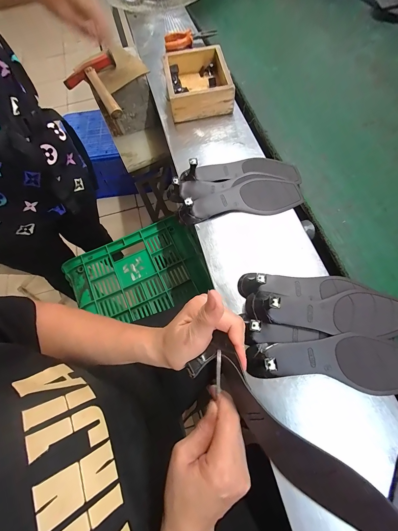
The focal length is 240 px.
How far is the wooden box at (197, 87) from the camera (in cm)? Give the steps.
Edges: (193, 48), (206, 118)
Actual size parallel to the image plane ~ 17.8 cm
Size in pixels = sqrt((206 - 193)**2 + (118 - 48)**2) = 71 px
Depth = focal length * actual size / size in pixels = 240 * 17.8 / 71 = 60.2 cm
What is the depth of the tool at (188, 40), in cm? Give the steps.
Edges: (164, 42), (217, 33)
Actual size parallel to the image plane ~ 15.7 cm
Size in pixels = sqrt((217 - 164)**2 + (42 - 33)**2) = 54 px
Depth = focal length * actual size / size in pixels = 240 * 15.7 / 54 = 69.8 cm
